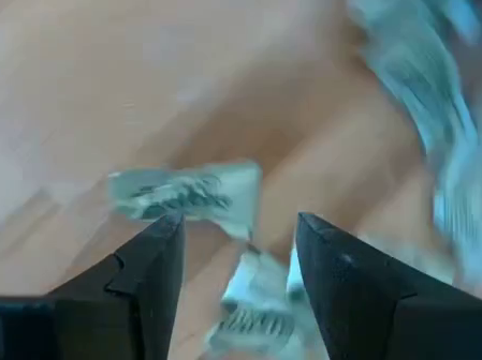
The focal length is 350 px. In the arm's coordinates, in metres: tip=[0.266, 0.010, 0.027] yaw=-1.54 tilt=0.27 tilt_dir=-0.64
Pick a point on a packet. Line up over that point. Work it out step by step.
Packet: pixel (185, 193)
Where the gripper would land: (230, 212)
Gap right in the picture ≈ -0.018 m
Gap up in the picture ≈ 0.009 m
Picture right, in the arm's axes = (cos(yaw), sin(yaw)) = (cos(-1.54), sin(-1.54)) = (0.031, -1.000)
Picture up, in the arm's axes = (-sin(yaw), cos(yaw)) = (1.000, 0.031)
Move = gap right · picture right + gap up · picture up = -0.018 · (0.031, -1.000) + 0.009 · (1.000, 0.031) = (0.008, 0.018) m
Target = tip + move = (0.266, 0.010) + (0.008, 0.018) = (0.274, 0.028) m
Distance to move = √(0.008² + 0.018²) = 0.01970 m
Already lined up (within 0.02 m)? 0.01970 < 0.02, so yes
